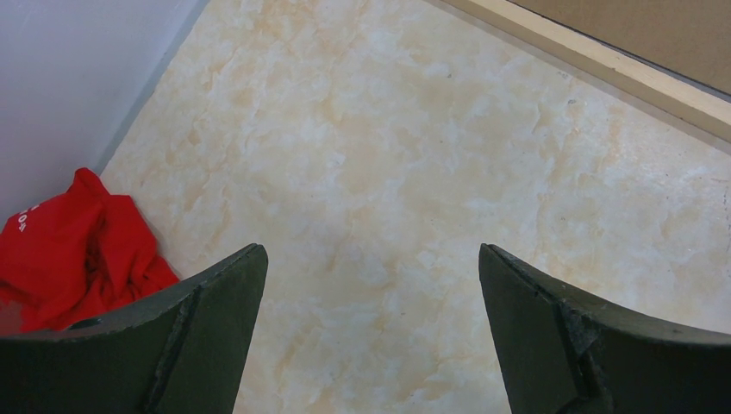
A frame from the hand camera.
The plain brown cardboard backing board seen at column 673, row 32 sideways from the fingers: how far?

24.9 cm right.

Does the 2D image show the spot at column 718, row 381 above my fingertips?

No.

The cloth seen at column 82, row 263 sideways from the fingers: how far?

29.3 cm left.

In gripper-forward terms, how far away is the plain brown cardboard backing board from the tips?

About 22.6 cm.

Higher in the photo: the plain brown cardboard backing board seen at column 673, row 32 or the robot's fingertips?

The plain brown cardboard backing board seen at column 673, row 32.

